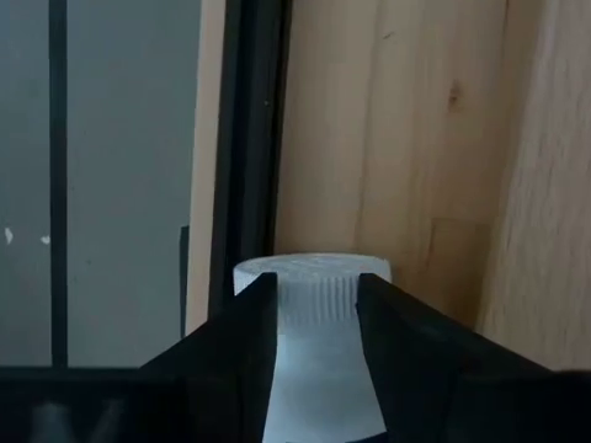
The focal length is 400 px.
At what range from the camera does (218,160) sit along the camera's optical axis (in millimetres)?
139

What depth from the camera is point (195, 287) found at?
143 millimetres

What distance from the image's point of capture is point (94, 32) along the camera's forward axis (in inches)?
46.49

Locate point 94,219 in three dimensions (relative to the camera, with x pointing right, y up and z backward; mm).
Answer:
(-639, 6, -1246)

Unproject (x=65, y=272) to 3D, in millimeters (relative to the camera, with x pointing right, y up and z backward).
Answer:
(-763, -170, -1300)

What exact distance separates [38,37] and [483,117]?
151.8 cm

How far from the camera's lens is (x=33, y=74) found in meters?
1.26

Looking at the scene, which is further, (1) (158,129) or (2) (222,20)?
(1) (158,129)

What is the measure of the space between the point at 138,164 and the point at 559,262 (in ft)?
3.99

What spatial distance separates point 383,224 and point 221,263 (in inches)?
2.31

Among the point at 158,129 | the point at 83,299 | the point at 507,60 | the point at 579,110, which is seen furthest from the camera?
the point at 83,299

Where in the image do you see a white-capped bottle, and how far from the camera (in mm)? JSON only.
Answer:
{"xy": [310, 309], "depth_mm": 108}

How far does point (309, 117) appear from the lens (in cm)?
14.4

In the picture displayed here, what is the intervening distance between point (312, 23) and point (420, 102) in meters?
0.05

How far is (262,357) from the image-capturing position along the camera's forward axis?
0.251 feet

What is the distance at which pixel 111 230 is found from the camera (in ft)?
4.04

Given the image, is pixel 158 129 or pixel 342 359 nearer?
pixel 342 359

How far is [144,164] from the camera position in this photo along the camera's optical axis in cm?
117.1
